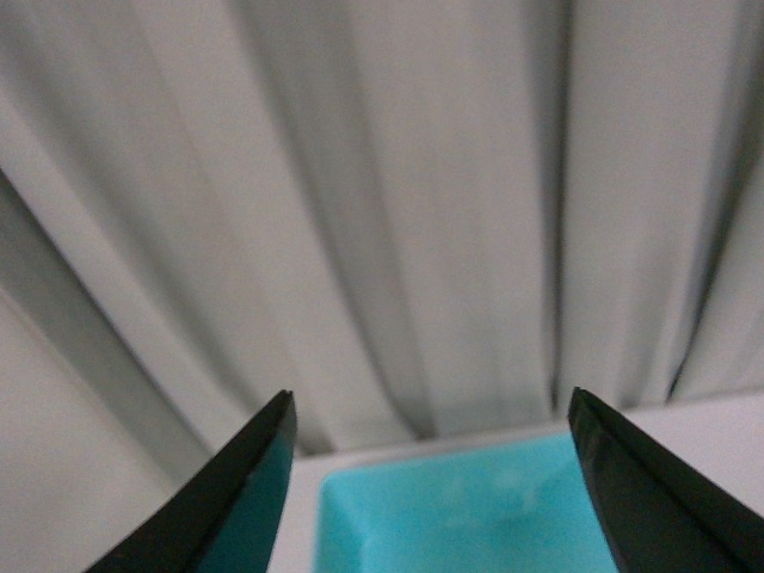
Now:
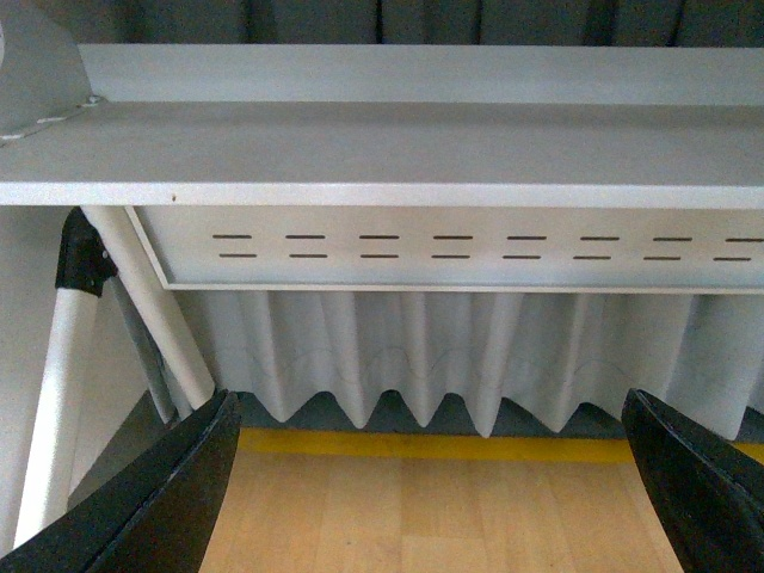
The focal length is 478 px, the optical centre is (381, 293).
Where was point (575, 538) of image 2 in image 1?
out of view
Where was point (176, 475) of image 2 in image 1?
on the gripper
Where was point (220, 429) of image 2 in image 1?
on the gripper
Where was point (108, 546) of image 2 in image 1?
on the gripper
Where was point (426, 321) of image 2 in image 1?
hidden
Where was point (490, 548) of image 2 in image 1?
out of view
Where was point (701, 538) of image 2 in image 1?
on the gripper
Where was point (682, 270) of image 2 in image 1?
out of view
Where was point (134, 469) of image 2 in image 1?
on the gripper
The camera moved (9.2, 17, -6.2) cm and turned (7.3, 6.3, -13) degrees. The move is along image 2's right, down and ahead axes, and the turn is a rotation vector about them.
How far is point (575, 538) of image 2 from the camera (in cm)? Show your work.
Same point in image 1: out of view, so can't triangulate
Estimated depth ≈ 67.3 cm
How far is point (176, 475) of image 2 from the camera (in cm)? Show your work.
Same point in image 1: it moves with the camera, so can't triangulate
Estimated depth ≈ 7.4 cm
